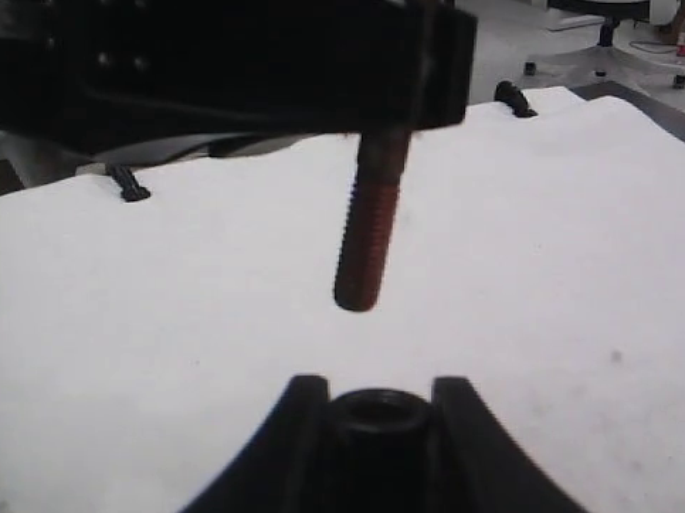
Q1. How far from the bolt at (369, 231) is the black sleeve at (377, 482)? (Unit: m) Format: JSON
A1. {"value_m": 0.046}

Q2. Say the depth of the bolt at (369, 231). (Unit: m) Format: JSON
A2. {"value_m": 0.130}

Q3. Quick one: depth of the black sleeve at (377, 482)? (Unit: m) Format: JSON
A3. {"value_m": 0.104}

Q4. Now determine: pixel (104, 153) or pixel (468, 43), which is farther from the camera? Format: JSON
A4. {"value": "pixel (104, 153)"}

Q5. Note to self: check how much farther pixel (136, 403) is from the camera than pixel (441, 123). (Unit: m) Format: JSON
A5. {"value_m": 0.274}

